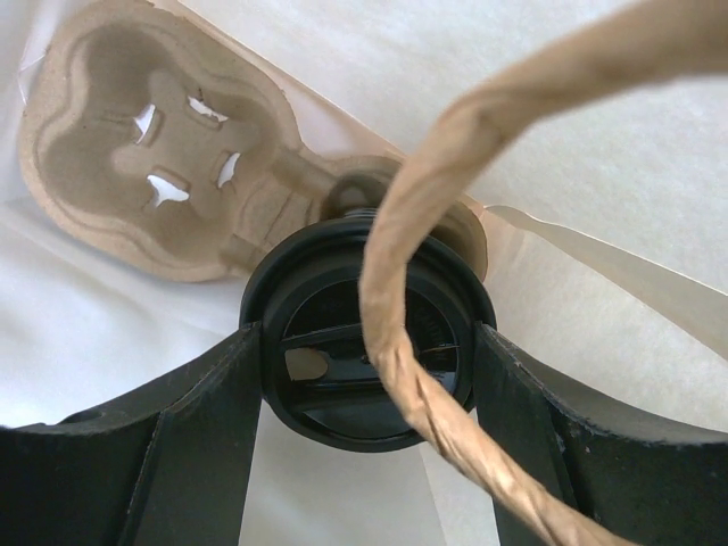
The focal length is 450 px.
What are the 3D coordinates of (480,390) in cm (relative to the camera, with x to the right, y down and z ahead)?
(3.2, 3.3, 13.3)

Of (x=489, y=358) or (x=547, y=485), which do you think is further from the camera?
(x=489, y=358)

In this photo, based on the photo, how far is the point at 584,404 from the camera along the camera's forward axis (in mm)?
83

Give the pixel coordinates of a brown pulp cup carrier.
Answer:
[148, 149]

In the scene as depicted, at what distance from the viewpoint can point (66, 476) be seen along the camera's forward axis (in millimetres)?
52

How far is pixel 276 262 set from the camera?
0.143 m

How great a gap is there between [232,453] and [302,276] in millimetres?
54

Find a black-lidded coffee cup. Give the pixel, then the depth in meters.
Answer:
(331, 380), 0.147 meters

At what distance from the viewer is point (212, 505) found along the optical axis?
0.096 m

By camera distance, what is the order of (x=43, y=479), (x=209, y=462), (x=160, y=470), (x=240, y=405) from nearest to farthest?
1. (x=43, y=479)
2. (x=160, y=470)
3. (x=209, y=462)
4. (x=240, y=405)

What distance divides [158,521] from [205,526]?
0.023 m

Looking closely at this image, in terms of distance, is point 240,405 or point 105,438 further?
point 240,405

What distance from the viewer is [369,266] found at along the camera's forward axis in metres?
0.135

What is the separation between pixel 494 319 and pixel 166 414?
0.340 ft

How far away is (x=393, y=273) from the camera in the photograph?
0.135 metres

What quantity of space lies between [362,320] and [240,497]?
0.059 m

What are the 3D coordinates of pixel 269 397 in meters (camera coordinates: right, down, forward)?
(-0.033, 0.037, 0.141)

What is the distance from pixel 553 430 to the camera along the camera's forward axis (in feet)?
0.262

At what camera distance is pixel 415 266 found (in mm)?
138
